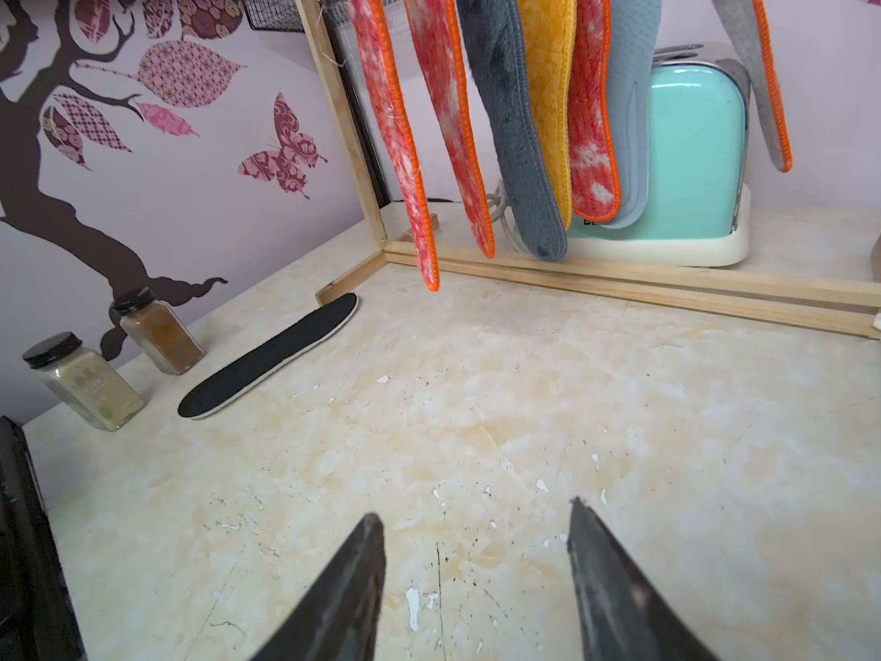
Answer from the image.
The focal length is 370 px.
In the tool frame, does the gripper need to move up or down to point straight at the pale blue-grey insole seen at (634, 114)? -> up
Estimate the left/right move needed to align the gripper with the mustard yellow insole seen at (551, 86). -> right: 56 mm
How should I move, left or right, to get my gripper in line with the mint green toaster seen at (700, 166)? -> right
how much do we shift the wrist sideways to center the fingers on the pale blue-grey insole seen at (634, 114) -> right: 141 mm
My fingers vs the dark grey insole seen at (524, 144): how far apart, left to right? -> right: 36 mm
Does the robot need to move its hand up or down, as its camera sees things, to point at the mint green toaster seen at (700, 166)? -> up
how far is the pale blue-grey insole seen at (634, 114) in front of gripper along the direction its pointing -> approximately 319 mm
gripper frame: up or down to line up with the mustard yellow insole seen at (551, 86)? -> up
